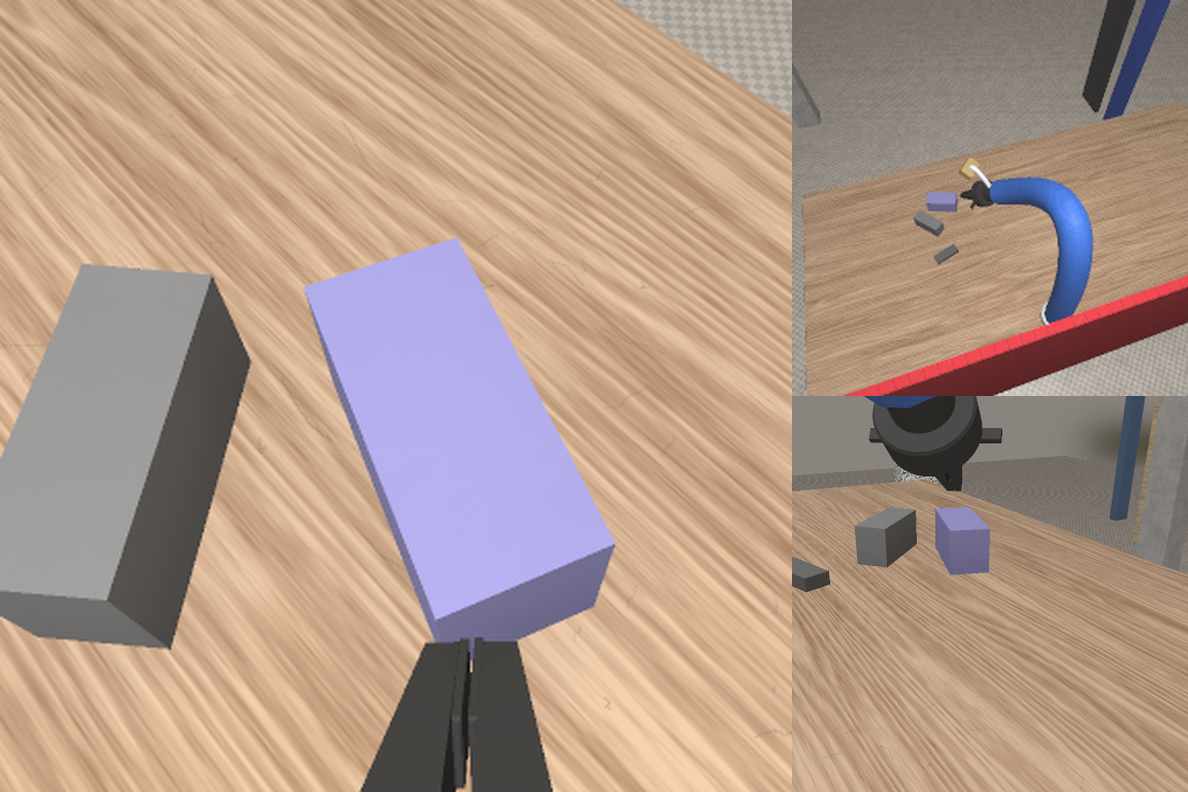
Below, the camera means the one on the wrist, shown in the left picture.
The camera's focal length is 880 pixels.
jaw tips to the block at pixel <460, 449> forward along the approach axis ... 0.085 meters
